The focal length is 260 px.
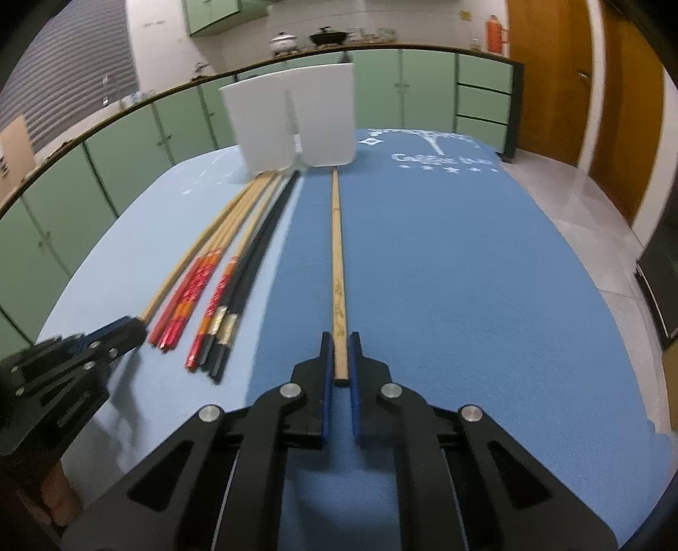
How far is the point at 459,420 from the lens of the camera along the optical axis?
6.4 cm

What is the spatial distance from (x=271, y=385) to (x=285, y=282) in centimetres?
6.8

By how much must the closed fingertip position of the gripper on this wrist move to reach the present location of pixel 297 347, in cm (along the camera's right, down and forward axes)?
(-2.3, 0.0, 0.1)

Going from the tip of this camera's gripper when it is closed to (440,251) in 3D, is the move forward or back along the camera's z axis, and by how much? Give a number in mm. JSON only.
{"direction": "forward", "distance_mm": 40}

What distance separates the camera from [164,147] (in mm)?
1154

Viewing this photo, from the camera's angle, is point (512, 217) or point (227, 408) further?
point (512, 217)

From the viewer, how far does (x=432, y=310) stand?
13.7 centimetres

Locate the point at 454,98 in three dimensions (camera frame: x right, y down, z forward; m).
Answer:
(0.741, -1.161, 1.274)

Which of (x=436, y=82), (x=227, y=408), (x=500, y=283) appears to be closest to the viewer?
(x=227, y=408)

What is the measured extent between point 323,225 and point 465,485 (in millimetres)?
188

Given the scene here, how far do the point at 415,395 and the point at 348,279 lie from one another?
92 millimetres

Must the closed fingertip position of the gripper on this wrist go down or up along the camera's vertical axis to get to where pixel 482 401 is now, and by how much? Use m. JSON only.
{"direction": "down", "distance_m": 0.021}

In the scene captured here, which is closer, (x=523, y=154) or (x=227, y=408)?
(x=227, y=408)

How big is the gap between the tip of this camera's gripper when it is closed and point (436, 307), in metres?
0.057

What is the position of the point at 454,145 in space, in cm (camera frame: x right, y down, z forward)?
(16.5, -19.2, 31.6)

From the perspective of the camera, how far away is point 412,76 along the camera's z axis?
1.258 meters

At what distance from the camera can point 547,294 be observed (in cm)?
13.3

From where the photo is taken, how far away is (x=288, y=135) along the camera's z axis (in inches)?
10.43

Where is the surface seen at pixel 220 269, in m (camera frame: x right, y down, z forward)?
(-0.088, -0.006, 0.178)

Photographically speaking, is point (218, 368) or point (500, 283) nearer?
point (218, 368)

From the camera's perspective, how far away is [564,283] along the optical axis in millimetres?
136

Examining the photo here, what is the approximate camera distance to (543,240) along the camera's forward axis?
0.552 ft

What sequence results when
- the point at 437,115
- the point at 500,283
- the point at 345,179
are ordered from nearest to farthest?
the point at 500,283, the point at 345,179, the point at 437,115

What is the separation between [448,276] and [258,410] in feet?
0.432

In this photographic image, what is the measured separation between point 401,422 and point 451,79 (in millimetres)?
1846

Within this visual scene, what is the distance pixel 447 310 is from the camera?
13.6cm

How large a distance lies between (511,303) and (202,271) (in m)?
0.210
